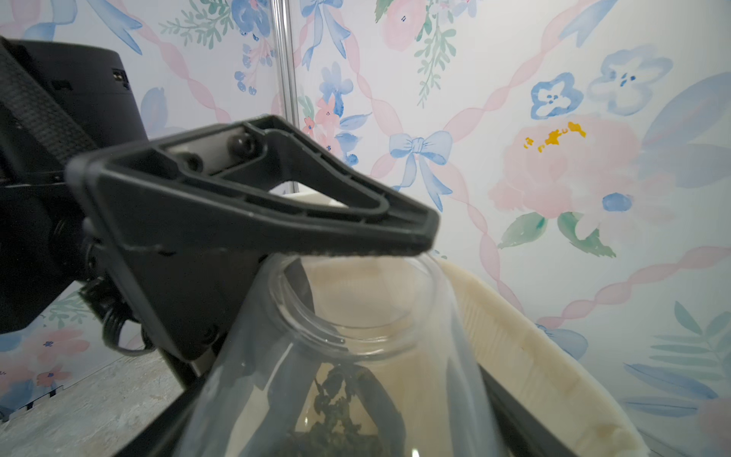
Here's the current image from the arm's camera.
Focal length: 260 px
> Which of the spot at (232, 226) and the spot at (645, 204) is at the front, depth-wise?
the spot at (232, 226)
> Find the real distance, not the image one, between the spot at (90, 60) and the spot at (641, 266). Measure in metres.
0.618 meters
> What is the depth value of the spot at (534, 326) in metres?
0.213 meters
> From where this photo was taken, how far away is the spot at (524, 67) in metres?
0.402 meters
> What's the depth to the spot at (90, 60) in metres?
0.109 meters
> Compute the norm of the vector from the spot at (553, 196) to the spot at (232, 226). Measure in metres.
0.519 meters
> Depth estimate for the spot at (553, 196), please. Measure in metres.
0.425 meters
